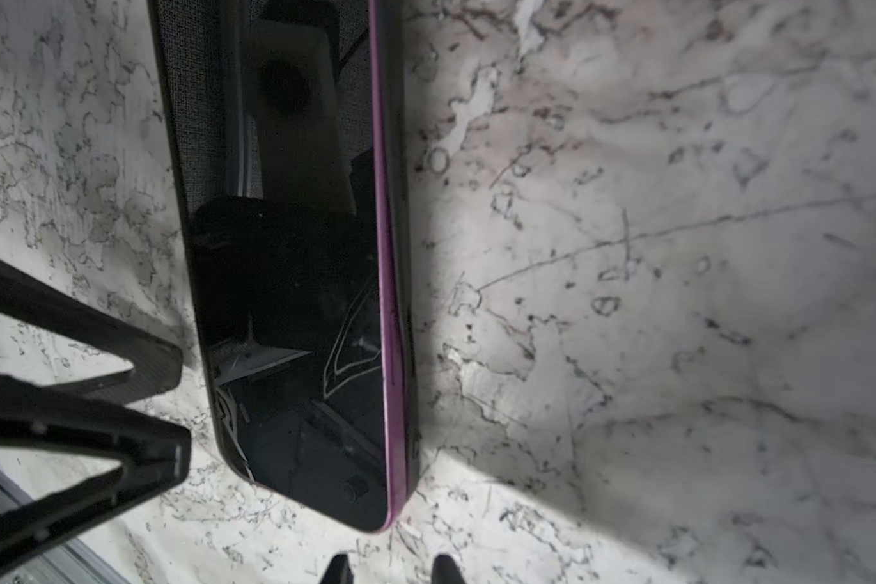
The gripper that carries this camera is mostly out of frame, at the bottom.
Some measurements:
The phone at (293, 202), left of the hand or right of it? Hmm, left.
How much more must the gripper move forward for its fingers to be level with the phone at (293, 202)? 5.1 cm along the approach axis.
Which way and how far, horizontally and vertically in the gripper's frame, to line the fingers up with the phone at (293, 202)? Move 2.4 cm left and 6.7 cm up.
